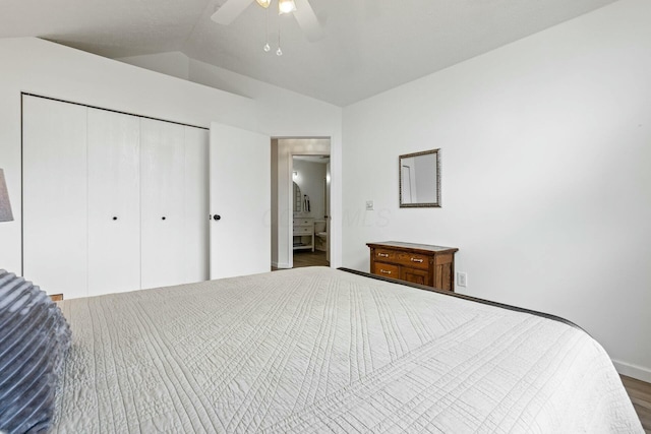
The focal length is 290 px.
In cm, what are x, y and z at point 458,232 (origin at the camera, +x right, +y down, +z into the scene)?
(122, 14, 266)

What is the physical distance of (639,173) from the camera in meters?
1.77

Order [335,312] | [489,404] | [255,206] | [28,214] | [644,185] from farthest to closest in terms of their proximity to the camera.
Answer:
[255,206] → [28,214] → [644,185] → [335,312] → [489,404]

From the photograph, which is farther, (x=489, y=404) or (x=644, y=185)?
(x=644, y=185)

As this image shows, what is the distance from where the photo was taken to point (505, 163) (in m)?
2.36

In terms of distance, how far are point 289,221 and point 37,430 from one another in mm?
4899

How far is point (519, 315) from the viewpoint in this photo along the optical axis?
1.00 metres

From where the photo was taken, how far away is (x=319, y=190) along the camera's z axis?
7.82 metres

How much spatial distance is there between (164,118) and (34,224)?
1400 millimetres

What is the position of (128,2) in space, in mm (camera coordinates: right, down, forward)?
(-1524, -1662, 2248)

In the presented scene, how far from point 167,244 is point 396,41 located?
2908 mm

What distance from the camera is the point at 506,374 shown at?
63 centimetres

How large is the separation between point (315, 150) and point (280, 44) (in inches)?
104

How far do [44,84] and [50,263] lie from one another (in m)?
1.42

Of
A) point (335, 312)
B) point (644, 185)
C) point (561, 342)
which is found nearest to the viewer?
point (561, 342)

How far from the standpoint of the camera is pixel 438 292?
137cm

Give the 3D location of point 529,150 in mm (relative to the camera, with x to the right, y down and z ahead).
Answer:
(1562, -506, 2223)

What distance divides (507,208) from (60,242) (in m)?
3.66

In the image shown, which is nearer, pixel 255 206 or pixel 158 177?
pixel 158 177

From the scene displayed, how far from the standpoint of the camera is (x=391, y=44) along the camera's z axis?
2.55 m

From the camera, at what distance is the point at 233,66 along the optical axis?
352 centimetres

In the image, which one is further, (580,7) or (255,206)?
(255,206)

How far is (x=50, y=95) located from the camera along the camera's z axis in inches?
91.5
